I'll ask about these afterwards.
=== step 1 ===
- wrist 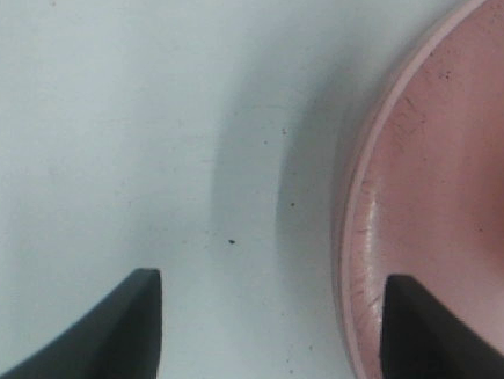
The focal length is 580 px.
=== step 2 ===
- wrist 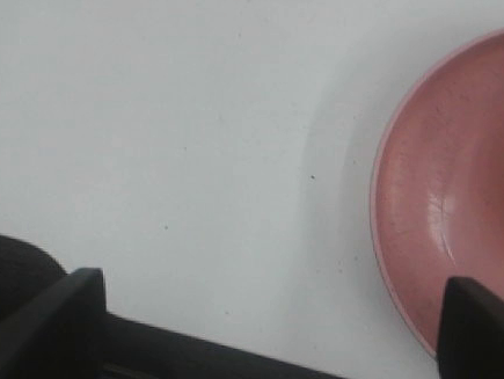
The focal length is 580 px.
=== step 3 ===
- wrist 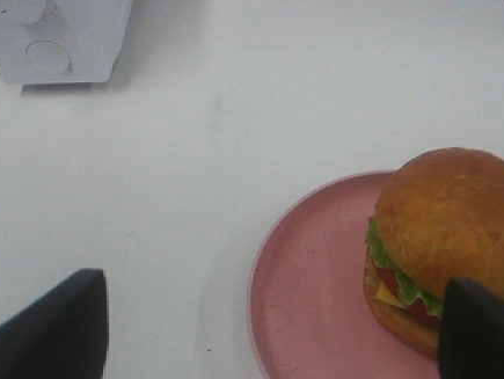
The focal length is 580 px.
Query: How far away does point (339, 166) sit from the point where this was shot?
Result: 461mm.
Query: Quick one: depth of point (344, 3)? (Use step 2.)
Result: 320mm.
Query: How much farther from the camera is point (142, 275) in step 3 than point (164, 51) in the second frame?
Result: 93mm.
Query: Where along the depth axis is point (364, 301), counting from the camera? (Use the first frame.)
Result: 197mm.
